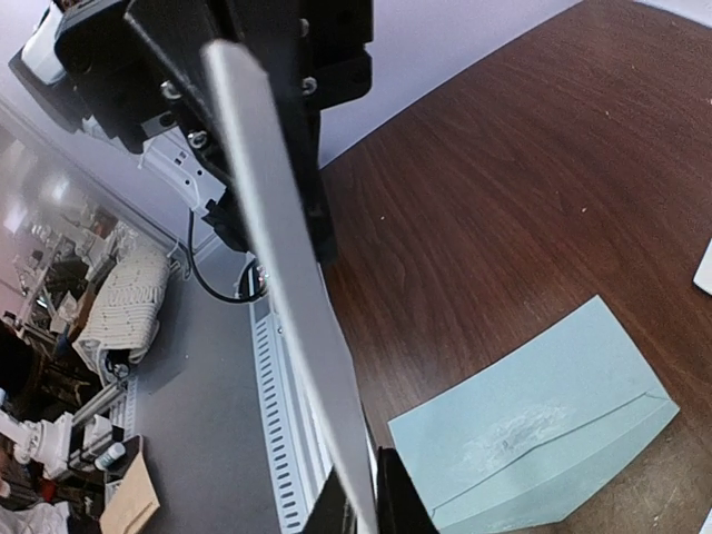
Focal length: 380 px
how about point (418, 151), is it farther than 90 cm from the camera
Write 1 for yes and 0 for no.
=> 0
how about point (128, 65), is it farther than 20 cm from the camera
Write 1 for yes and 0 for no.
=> 0
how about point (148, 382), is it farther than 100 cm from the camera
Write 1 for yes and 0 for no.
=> 0
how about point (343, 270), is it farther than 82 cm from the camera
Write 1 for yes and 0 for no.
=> 0
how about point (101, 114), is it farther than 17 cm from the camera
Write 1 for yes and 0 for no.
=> 0
